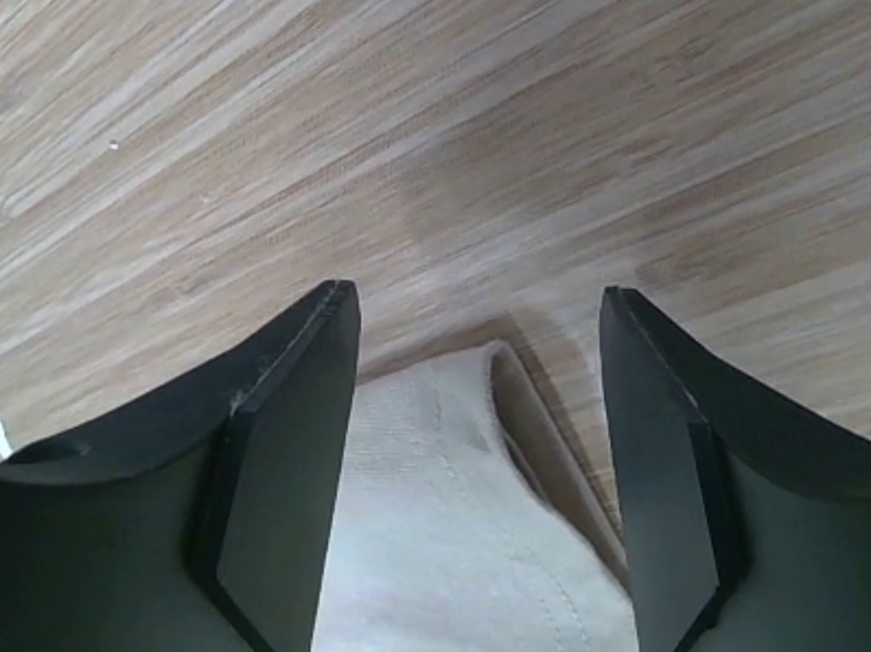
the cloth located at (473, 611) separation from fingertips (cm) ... 9.1
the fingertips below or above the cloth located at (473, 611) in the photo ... above
